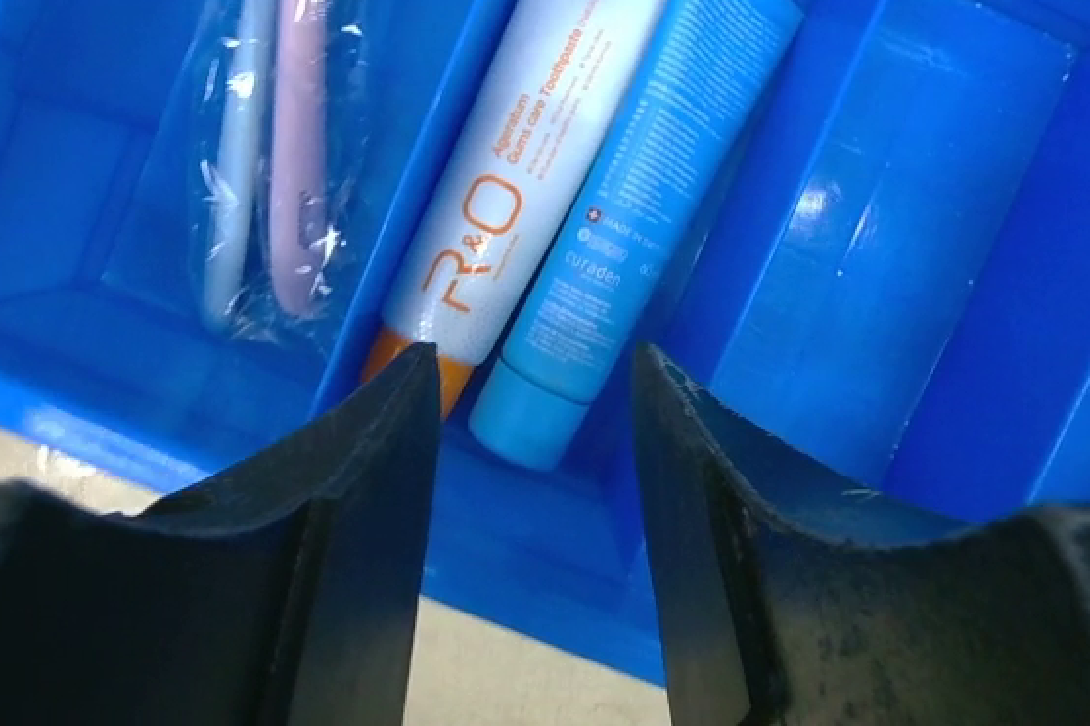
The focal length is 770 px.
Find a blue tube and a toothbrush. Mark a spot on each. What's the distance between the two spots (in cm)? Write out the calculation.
Blue tube: pixel (728, 22), depth ≈ 20.9 cm
Toothbrush: pixel (298, 157), depth ≈ 19.1 cm
Offset in the image plane ≈ 11.8 cm
Depth offset = 20.9 - 19.1 = 1.8 cm
Distance = √(offset in the image plane² + depth offset²) = √(11.8² + 1.8²) = 11.9 cm
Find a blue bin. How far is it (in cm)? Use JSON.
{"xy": [910, 276], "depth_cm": 23.3}
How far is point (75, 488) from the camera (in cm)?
23.6
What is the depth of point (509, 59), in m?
0.20
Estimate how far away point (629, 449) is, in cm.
22.3
